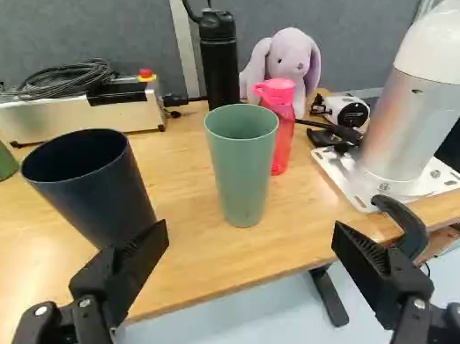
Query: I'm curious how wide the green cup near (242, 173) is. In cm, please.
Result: 7.2 cm
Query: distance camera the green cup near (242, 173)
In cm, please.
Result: 24.6 cm
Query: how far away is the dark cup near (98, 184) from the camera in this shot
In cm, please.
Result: 18.1 cm
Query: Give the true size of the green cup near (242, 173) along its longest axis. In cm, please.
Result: 17.4 cm
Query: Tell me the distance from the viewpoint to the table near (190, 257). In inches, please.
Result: 11.6 in
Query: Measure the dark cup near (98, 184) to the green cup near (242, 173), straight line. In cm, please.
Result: 13.9 cm
